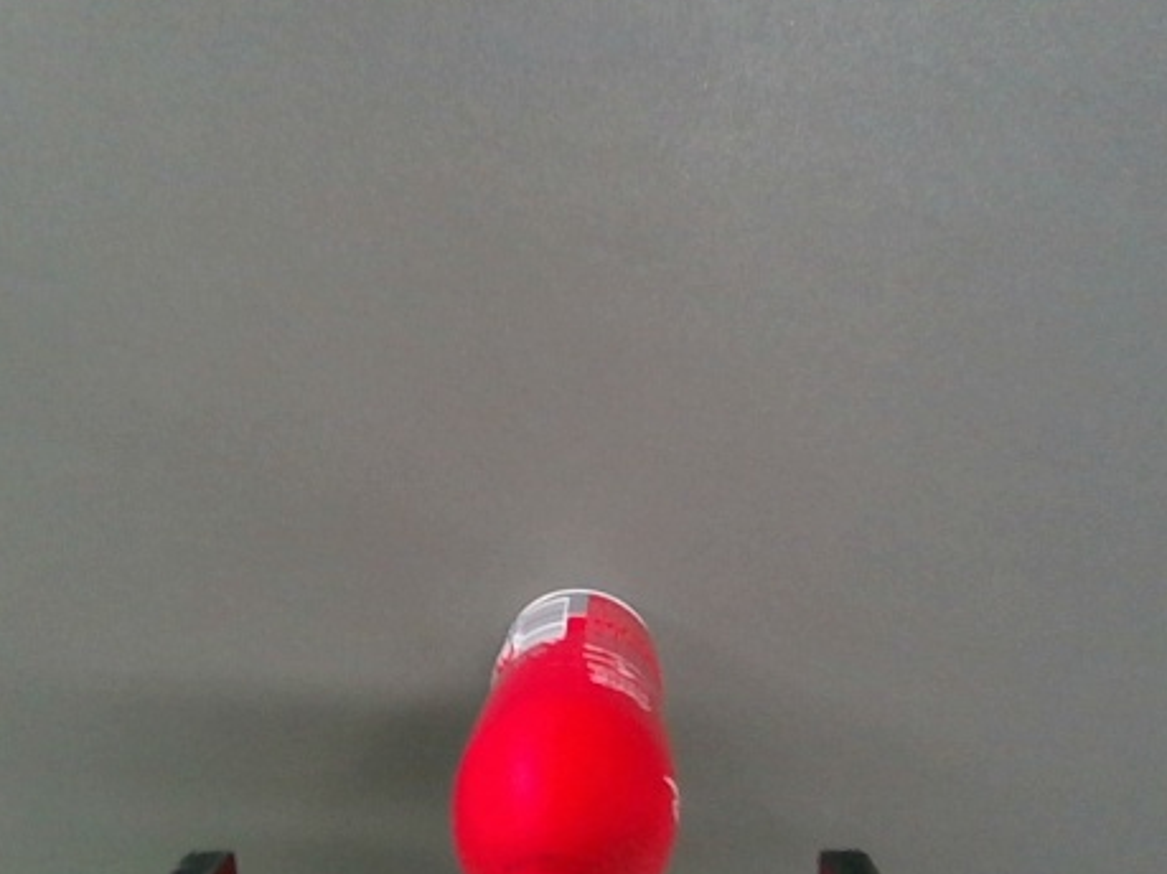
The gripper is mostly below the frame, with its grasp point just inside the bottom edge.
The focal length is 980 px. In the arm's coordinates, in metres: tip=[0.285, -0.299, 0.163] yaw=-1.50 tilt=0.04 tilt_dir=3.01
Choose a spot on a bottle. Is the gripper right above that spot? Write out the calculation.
Bottle: pixel (575, 819)
Going straight down, the gripper lands at: (537, 726)
Offset right in the image ~ 0.008 m
Offset up in the image ~ -0.010 m
Image right, in the arm's axes = (cos(yaw), sin(yaw)) = (cos(-1.50), sin(-1.50)) = (0.071, -0.997)
Image up, in the arm's axes = (-sin(yaw), cos(yaw)) = (0.997, 0.071)
Move = offset right * image right + offset up * image up = 0.008 * (0.071, -0.997) + (-0.010) * (0.997, 0.071) = (-0.009, -0.009) m
New position = tip + move = (0.285, -0.299) + (-0.009, -0.009) = (0.276, -0.308) m
Distance to move = sqrt((-0.009)**2 + (-0.009)**2) = 0.013 m
Lined up (within 0.02 m)? 0.013 < 0.02, so yes
